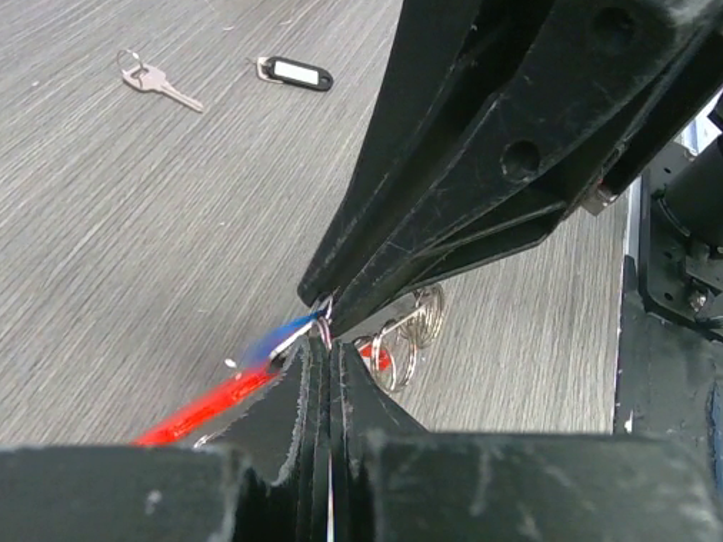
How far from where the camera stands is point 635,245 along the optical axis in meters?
0.39

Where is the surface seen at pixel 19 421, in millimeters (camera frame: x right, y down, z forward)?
(-131, 58, 207)

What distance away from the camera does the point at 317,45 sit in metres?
0.42

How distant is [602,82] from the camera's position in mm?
103

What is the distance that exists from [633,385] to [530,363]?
6.4 centimetres

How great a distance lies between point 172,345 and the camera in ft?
0.80

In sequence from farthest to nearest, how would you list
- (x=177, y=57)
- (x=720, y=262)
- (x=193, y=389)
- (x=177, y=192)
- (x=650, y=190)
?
(x=650, y=190) → (x=720, y=262) → (x=177, y=57) → (x=177, y=192) → (x=193, y=389)

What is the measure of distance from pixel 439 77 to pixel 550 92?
0.03 metres

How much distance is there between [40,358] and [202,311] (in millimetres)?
70

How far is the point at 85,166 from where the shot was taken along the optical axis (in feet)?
0.95

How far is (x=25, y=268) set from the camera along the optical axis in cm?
24.5

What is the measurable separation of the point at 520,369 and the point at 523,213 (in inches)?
6.10

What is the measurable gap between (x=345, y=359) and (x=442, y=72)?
0.07m

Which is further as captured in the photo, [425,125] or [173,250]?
[173,250]

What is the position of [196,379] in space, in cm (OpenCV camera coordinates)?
(-7.1, 4.7, 23.9)

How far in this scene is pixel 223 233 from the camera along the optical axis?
0.29m

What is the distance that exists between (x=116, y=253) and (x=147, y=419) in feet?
0.28

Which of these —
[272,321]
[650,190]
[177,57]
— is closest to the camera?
[272,321]

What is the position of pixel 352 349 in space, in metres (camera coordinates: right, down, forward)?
(-0.002, 0.019, 0.134)

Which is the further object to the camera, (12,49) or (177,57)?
(177,57)

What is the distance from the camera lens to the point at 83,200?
0.904 feet

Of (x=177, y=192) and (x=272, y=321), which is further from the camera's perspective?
(x=177, y=192)

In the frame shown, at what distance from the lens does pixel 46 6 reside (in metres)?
0.35
